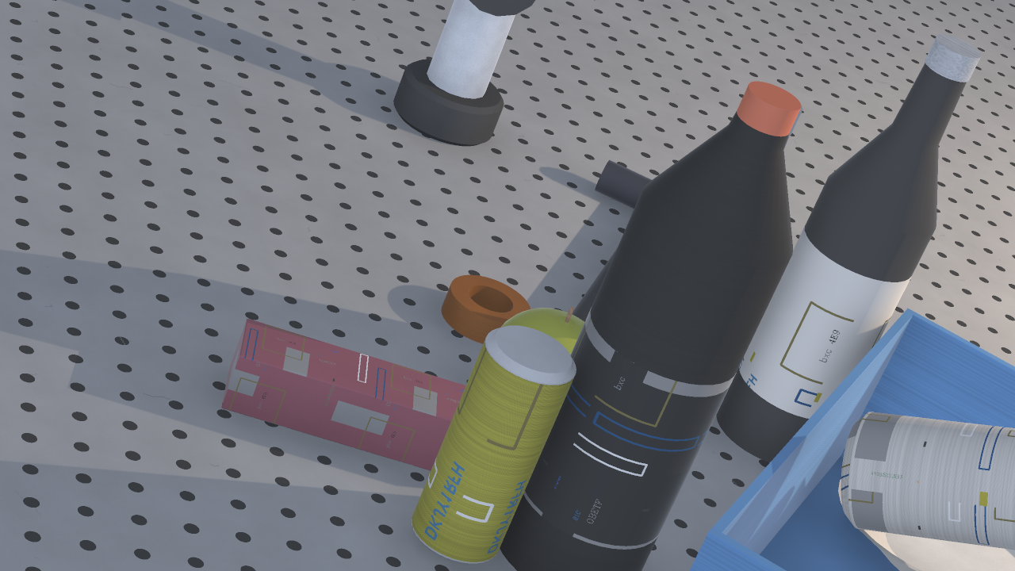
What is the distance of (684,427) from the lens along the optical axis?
49.42 inches

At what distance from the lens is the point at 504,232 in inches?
65.88

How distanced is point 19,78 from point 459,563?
540 millimetres

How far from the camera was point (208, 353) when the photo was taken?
4.566ft

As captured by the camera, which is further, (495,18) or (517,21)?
(517,21)

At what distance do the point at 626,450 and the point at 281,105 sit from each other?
1.873ft

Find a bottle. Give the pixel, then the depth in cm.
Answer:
[661, 346], 122.6 cm

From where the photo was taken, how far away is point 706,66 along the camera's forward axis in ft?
6.934

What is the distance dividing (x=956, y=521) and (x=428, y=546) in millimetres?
294

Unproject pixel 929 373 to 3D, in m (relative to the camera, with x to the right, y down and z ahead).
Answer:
(0.278, 0.058, 1.511)

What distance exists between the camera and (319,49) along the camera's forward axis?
6.025 feet

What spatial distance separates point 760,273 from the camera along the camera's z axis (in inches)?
47.65

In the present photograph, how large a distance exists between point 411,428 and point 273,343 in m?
0.096

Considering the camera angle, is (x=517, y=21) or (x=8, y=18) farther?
(x=517, y=21)

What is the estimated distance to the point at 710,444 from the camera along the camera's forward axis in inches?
59.57

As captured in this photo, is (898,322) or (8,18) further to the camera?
(8,18)

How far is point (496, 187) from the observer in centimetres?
173.4

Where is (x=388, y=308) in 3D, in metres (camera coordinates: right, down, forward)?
(-0.079, 0.015, 1.518)

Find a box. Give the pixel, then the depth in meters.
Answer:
(340, 395), 1.341 meters
